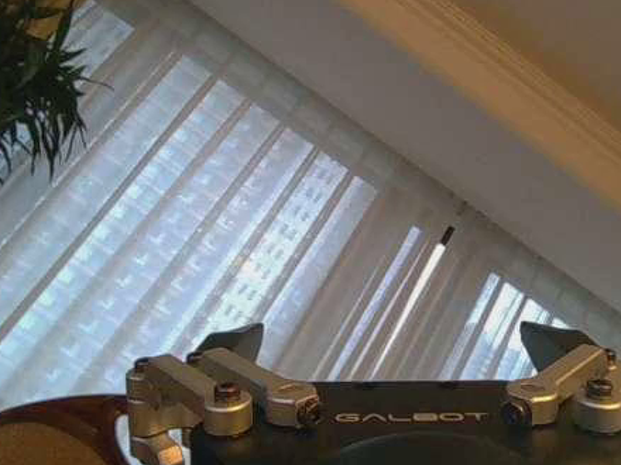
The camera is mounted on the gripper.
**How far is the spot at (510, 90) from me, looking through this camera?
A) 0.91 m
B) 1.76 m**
B

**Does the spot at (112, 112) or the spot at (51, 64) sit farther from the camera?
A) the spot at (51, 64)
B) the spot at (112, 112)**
B

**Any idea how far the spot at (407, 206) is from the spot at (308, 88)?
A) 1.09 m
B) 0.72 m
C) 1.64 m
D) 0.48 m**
B

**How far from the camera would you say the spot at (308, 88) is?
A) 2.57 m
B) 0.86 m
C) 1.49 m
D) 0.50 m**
A

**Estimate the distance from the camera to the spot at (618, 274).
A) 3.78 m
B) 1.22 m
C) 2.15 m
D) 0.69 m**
C

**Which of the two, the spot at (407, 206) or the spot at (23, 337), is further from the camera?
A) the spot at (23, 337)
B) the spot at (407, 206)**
B

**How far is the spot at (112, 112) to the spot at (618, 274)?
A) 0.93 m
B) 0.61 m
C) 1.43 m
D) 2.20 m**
D

